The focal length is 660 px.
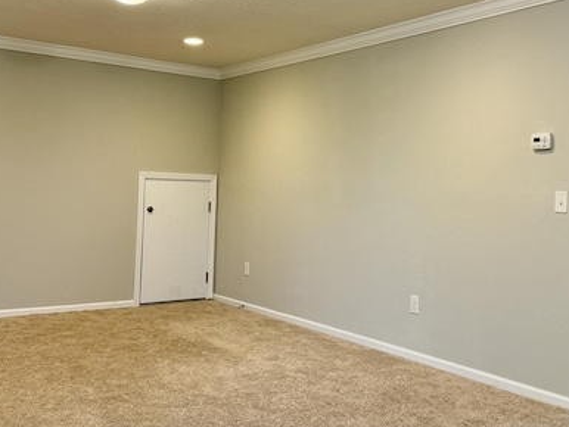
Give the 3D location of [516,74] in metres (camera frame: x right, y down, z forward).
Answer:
(1.38, -0.83, 3.84)

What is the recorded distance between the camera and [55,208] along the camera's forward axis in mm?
5939

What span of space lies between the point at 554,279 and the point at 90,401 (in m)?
2.59

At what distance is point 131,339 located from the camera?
5009mm

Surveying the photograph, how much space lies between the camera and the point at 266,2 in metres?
4.17

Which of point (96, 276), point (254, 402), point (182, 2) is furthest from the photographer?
point (96, 276)

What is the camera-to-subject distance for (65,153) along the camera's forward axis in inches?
235

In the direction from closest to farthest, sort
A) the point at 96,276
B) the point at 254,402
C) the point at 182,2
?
the point at 254,402
the point at 182,2
the point at 96,276

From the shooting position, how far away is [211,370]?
420cm

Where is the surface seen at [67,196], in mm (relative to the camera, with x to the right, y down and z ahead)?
(-1925, -156, 5988)

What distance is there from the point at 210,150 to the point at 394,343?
3.03 m

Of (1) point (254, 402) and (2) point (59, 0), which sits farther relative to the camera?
(2) point (59, 0)

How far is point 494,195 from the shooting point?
3960 mm

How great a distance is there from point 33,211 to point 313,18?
9.91 ft

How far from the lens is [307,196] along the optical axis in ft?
18.3

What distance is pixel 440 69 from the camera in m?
4.34

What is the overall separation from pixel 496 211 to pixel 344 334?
5.61ft

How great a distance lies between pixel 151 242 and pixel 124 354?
2.00 m

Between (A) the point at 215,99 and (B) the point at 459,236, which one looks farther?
(A) the point at 215,99

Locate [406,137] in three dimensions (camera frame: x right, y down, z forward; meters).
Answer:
(0.86, -0.54, 4.60)

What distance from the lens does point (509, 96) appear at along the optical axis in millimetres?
3886

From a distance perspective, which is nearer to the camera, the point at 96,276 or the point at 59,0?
the point at 59,0

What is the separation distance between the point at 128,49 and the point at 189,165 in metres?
1.32
